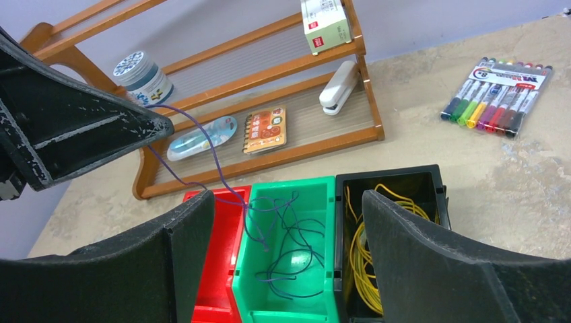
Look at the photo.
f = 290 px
With the black bin at [415, 182] as the reference, is the notebook at [264, 132] to its left or right in the image?
(A) left (B) right
(A) left
Which way in the image, up or down, should the robot move the black bin at [415, 182] to put it at the notebook at [264, 132]?
(A) down (B) up
(B) up
To get to the notebook at [264, 132], which way along the depth axis does the black bin at [415, 182] move, closer to the camera or farther from it?
(A) closer (B) farther
(B) farther
